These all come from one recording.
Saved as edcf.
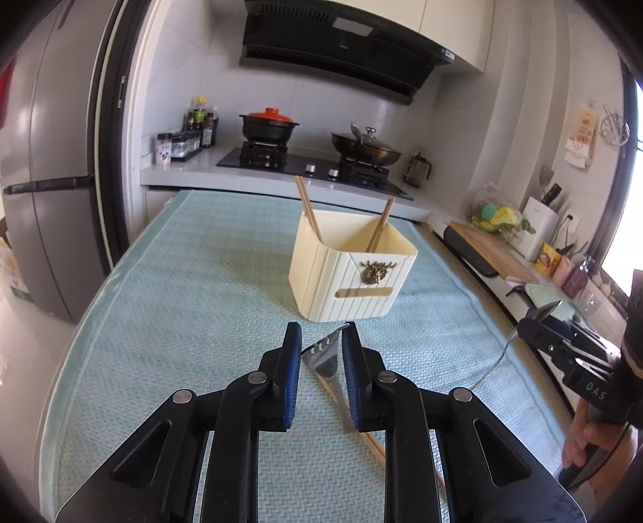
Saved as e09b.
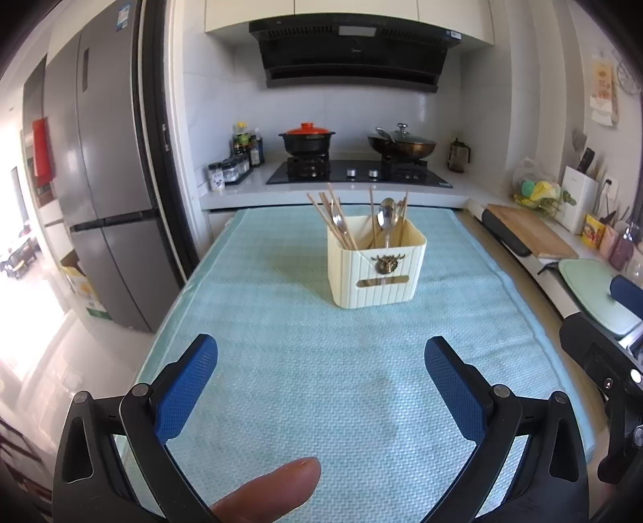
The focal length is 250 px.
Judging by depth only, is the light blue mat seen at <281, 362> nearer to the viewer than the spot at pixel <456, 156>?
Yes
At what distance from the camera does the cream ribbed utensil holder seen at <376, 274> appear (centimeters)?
39.9 centimeters
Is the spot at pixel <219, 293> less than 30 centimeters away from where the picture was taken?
No
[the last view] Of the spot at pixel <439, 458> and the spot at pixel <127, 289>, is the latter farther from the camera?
Yes
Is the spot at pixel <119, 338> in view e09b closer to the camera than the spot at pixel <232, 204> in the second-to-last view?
No
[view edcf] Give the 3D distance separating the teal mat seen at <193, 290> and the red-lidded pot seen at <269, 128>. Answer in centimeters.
71.8 centimeters
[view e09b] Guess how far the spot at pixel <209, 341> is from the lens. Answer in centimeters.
10.2 centimeters
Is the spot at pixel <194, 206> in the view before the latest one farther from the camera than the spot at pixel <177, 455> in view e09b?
Yes
